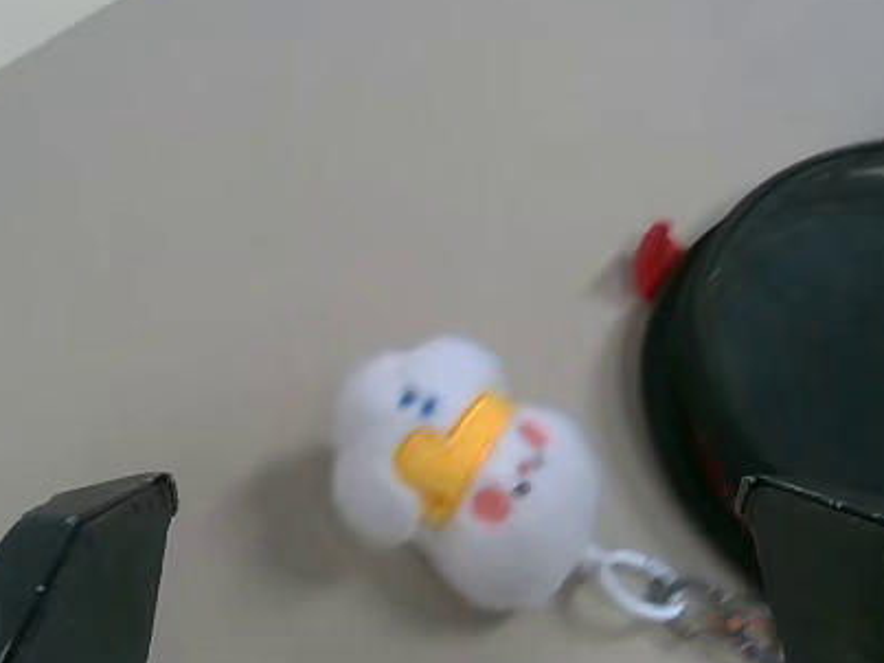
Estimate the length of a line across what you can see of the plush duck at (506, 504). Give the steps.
Physical span ≈ 4.5 cm
Endpoints: (446, 576), (574, 423)
Apparent span = √((574 − 446)² + (576 − 423)²) = 199 px
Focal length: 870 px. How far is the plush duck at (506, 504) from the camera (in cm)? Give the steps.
Distance from the camera = focal length × physical span / apparent span = 870 × 4.5 / 199 = 19.7 cm
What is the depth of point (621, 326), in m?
0.241
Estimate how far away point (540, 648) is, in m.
0.196
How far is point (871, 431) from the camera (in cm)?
21.2
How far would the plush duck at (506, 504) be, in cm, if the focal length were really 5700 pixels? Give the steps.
Distance from the camera = focal length × physical span / apparent span = 5700 × 4.5 / 199 = 128.9 cm
